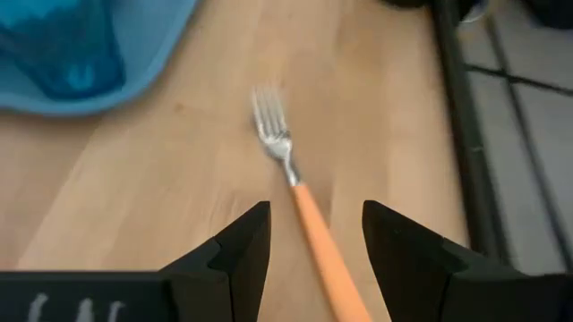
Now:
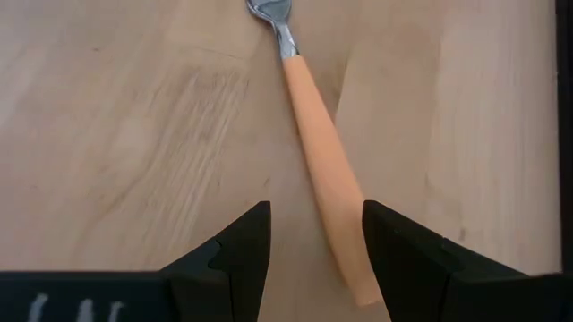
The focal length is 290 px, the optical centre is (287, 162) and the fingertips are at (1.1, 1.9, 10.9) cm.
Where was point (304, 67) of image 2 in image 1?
[307, 193]
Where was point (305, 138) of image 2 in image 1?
[312, 243]
